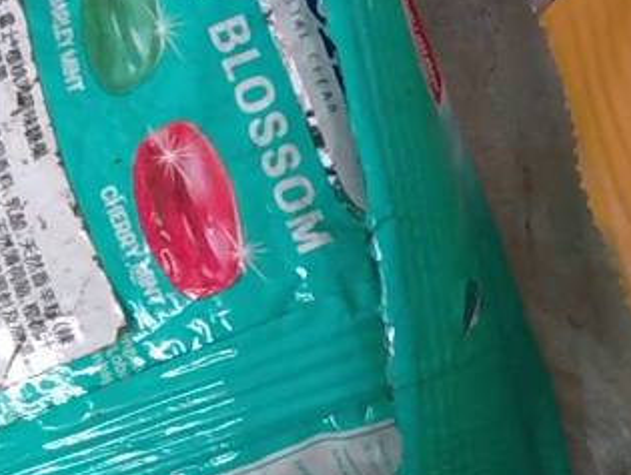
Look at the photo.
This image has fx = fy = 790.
Operator: what is distance between the point at column 493, row 309 and the point at column 173, row 297
In inches, please.
Robot: 1.4 inches
Operator: How far into the scene is the point at column 383, row 95, counting from the camera? In inches, please.
Robot: 3.0 inches
Operator: quick q: the point at column 493, row 309 under 1 inch from the cam?
Robot: no
